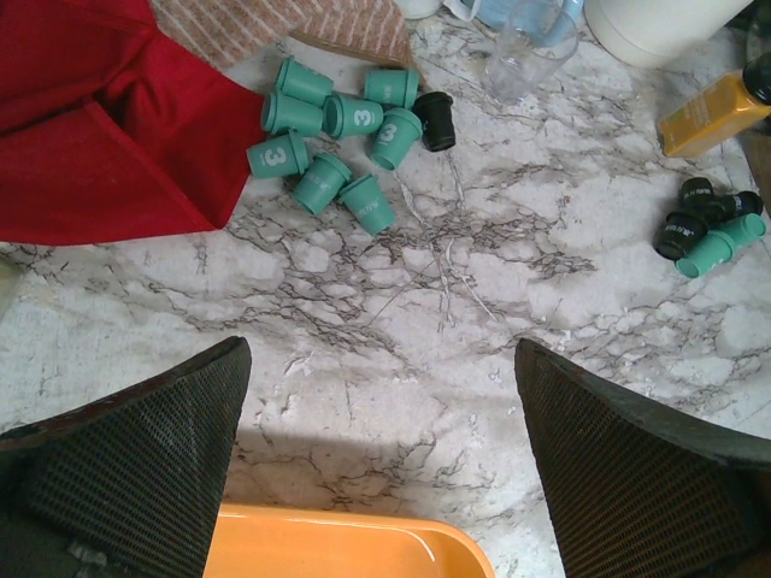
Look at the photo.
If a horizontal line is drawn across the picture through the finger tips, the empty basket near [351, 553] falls below it.
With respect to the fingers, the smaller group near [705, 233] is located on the right.
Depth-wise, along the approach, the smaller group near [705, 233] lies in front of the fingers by 23.8 cm.
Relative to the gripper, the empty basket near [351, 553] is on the left.
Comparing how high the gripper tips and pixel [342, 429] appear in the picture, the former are higher.
